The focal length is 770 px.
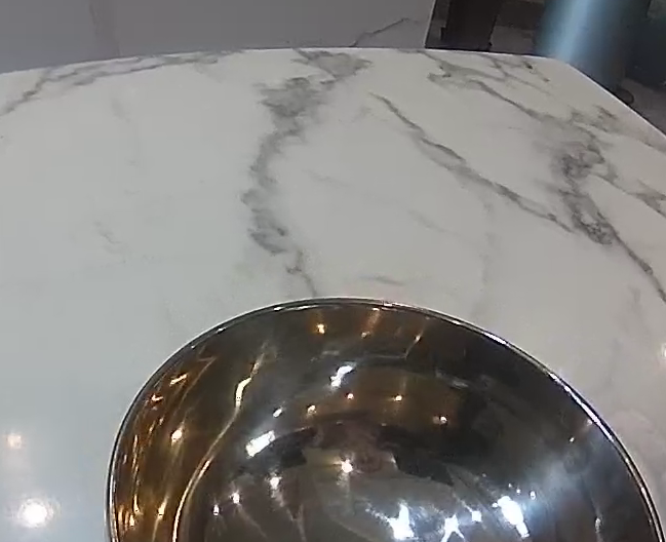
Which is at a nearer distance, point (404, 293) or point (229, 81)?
point (404, 293)

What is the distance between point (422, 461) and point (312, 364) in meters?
0.040

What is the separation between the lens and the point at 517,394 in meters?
0.198

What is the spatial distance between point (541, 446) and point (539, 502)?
1.5cm

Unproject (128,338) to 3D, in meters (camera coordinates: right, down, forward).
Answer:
(-0.076, 0.024, 0.279)

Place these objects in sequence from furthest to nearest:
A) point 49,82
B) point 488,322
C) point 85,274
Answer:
1. point 49,82
2. point 488,322
3. point 85,274

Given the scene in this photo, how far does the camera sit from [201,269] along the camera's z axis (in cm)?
32.0

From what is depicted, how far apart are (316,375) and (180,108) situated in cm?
28.4

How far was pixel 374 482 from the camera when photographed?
0.643 feet

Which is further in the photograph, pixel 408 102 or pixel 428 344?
pixel 408 102

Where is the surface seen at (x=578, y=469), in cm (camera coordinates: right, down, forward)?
(6.4, 4.8, 18.6)

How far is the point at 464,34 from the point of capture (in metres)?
1.810

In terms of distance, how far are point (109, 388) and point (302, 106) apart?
262mm

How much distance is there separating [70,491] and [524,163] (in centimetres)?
35.4

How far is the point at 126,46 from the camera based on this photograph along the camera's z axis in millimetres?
1401

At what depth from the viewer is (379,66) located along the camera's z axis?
55.3cm

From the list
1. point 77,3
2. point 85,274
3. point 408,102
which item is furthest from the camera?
point 77,3

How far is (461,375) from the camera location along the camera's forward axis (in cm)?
20.2

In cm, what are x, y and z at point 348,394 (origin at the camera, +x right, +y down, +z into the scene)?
(0.4, 3.2, 19.9)

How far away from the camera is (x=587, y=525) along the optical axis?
177 millimetres

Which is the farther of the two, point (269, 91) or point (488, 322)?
point (269, 91)

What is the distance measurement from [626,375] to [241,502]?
222 millimetres

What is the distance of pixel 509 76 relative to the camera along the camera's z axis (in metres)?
0.603
